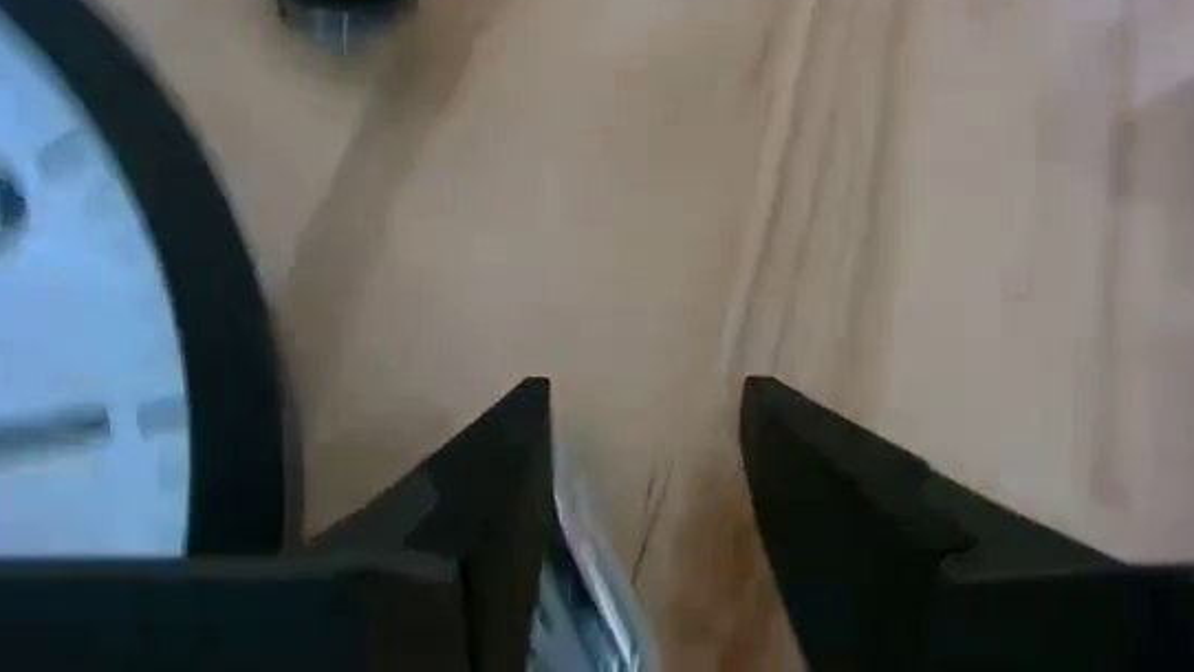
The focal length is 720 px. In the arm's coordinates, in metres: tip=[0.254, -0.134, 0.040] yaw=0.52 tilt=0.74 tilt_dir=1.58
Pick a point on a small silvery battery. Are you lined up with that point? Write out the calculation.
Small silvery battery: pixel (593, 567)
Spot straight below the gripper: (554, 427)
Gap right in the image ≈ 0.009 m
Gap up in the image ≈ -0.027 m
Image right, in the arm's axes = (cos(yaw), sin(yaw)) = (cos(0.52), sin(0.52)) = (0.868, 0.497)
Image up, in the arm's axes = (-sin(yaw), cos(yaw)) = (-0.497, 0.868)
Move = gap right × image right + gap up × image up = 0.009 × (0.868, 0.497) + (-0.027) × (-0.497, 0.868) = (0.021, -0.019) m
Goal = tip + move = (0.254, -0.134) + (0.021, -0.019) = (0.275, -0.153) m
Length of the move = √(0.021² + (-0.019)²) = 0.028 m
Lined up (within 0.02 m)? 0.028 ≥ 0.02, so no
